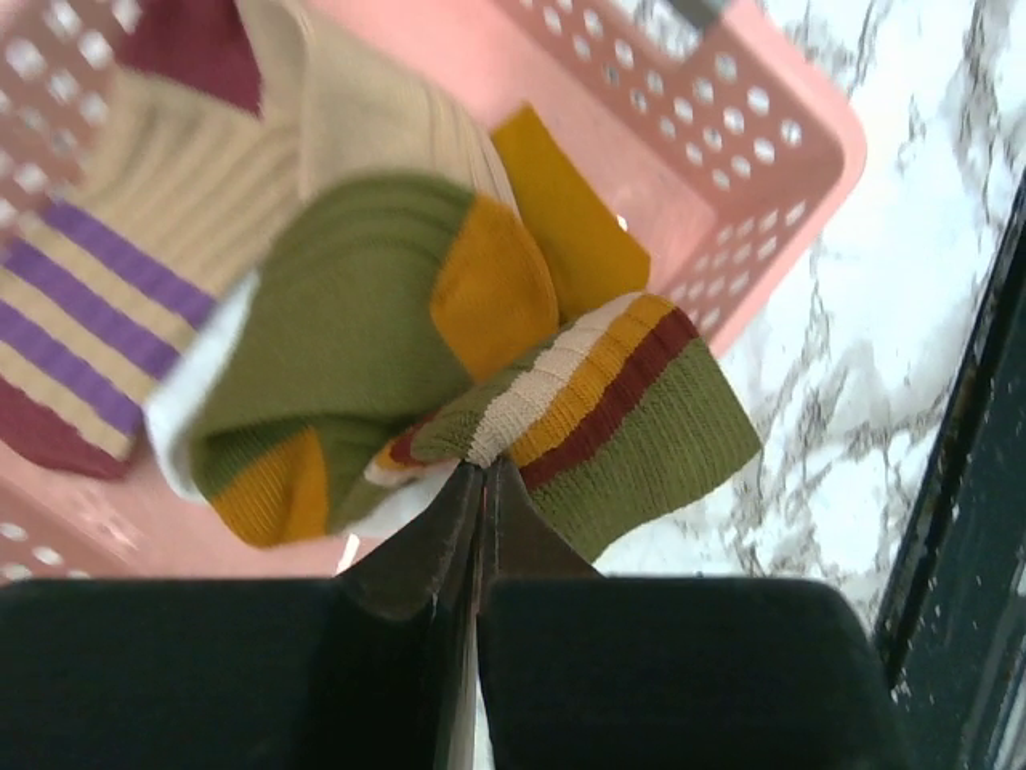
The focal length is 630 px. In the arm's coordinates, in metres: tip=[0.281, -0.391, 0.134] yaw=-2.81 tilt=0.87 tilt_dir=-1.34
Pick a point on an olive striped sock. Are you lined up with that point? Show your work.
Olive striped sock: at (626, 425)
Going straight down, the gripper lands at: (469, 436)
Offset right in the image: about 0.030 m
Offset up in the image: about 0.012 m
Image right, in the arm's axes = (cos(yaw), sin(yaw)) = (cos(-2.81), sin(-2.81)) = (-0.946, -0.326)
Image up, in the arm's axes = (-sin(yaw), cos(yaw)) = (0.326, -0.946)
Move = offset right * image right + offset up * image up = 0.030 * (-0.946, -0.326) + 0.012 * (0.326, -0.946) = (-0.024, -0.021) m
Goal = tip + move = (0.281, -0.391) + (-0.024, -0.021) = (0.257, -0.412) m
Distance to move = sqrt((-0.024)^2 + (-0.021)^2) = 0.032 m
Lined up (within 0.02 m)? 0.032 >= 0.02, so no
